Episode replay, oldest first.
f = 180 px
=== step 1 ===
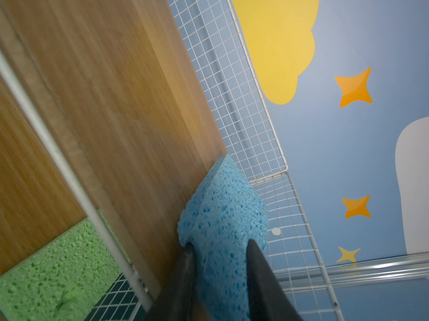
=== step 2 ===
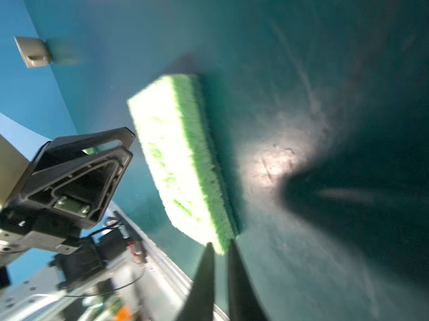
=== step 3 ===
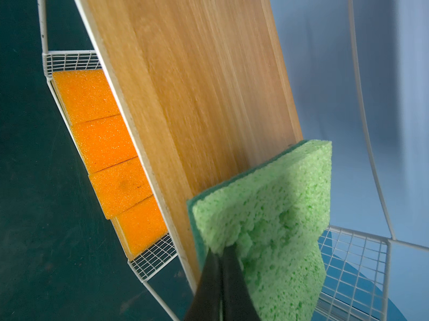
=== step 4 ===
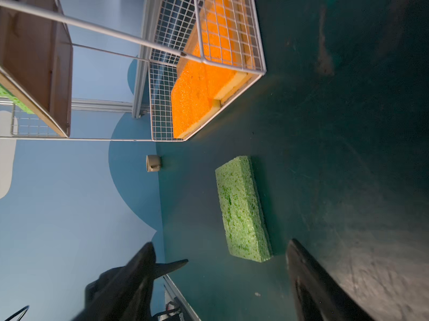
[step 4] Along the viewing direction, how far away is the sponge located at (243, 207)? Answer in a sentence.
Its depth is about 23 centimeters.
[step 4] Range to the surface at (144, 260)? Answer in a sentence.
The depth is 9 centimeters.
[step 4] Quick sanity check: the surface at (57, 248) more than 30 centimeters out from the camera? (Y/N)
Y.
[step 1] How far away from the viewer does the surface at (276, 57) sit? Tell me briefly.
Somewhere near 32 centimeters.
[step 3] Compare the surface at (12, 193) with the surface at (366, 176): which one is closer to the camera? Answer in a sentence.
It looks like the surface at (12, 193) is nearer.
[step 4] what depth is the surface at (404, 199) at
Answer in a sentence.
The depth is 11 centimeters.
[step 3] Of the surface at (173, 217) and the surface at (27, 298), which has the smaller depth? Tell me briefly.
Closer: the surface at (173, 217)
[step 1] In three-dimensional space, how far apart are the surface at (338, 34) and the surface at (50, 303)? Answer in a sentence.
The distance is about 48 centimeters.
